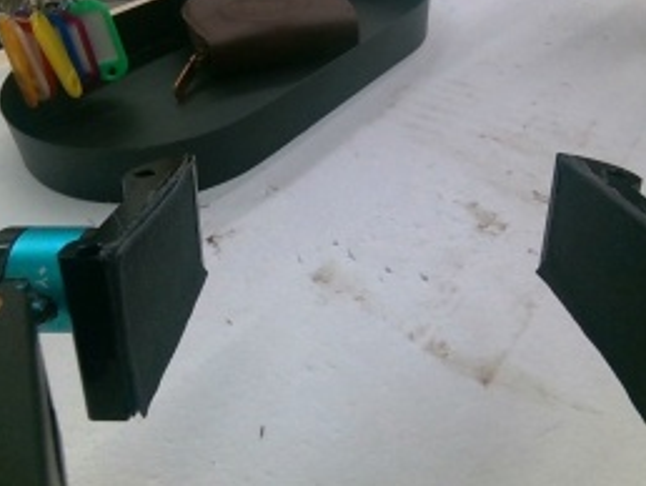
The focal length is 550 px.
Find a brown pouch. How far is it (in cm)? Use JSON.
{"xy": [279, 21], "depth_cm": 33.6}
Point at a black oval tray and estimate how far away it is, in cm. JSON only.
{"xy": [93, 126], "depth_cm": 30.0}
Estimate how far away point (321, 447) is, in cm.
16.1
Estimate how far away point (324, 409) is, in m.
0.170
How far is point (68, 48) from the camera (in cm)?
29.5
